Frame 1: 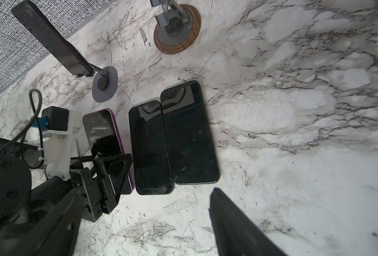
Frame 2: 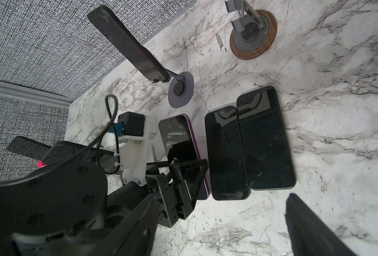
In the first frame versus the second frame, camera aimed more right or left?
right
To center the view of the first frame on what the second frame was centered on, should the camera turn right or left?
left
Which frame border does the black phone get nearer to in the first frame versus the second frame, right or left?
left
